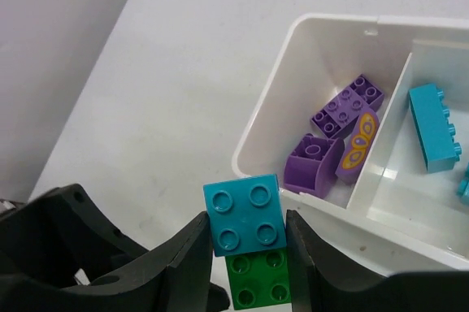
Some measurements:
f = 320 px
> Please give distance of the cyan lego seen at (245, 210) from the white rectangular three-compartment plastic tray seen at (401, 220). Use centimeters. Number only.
17.9
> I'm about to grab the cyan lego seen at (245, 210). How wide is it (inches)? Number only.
1.2
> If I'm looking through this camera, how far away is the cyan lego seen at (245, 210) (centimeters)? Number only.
13.8
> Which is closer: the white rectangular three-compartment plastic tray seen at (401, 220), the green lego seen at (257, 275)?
green lego
